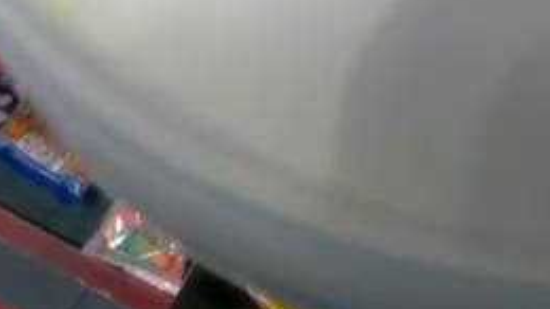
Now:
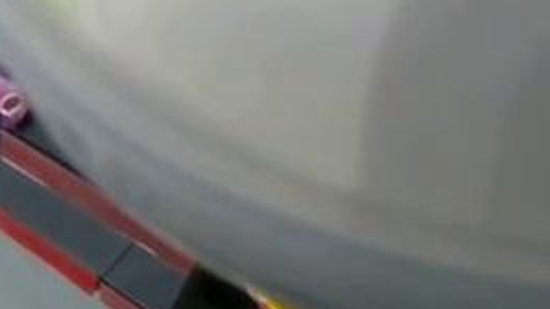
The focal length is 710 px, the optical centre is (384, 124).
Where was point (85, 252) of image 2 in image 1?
out of view
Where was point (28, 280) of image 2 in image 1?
out of view
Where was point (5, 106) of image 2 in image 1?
out of view
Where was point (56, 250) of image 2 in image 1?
out of view
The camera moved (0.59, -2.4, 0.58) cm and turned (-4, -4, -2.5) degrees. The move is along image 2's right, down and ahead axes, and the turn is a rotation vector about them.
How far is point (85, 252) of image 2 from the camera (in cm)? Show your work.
Match in image 1: out of view, so can't triangulate
Estimated depth ≈ 125.0 cm
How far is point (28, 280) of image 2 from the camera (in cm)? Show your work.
Match in image 1: out of view, so can't triangulate
Estimated depth ≈ 129.0 cm
